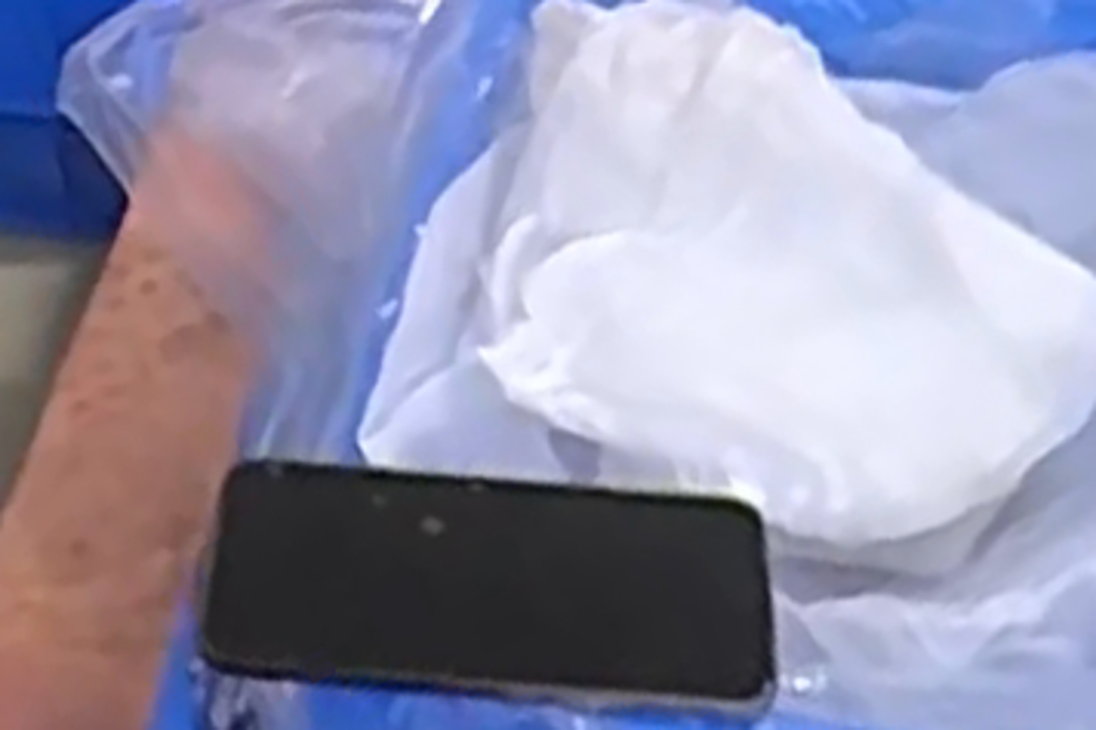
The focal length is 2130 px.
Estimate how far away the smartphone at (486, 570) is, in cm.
61.6
